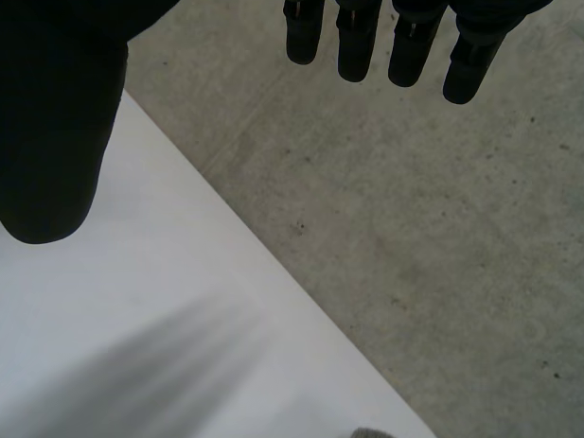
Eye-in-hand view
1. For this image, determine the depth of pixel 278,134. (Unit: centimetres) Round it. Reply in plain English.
It's about 67cm away.
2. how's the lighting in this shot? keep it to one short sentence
it's fairly dim and soft, with the black fingers looking very dark.
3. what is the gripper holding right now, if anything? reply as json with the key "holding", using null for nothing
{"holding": null}
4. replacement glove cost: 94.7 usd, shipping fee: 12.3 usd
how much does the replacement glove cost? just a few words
94.7 usd
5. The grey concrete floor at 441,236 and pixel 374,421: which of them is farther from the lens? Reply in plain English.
The grey concrete floor at 441,236 is further away.
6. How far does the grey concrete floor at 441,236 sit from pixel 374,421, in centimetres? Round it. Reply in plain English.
Around 29cm.
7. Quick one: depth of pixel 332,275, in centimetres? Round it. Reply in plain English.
It's about 66cm away.
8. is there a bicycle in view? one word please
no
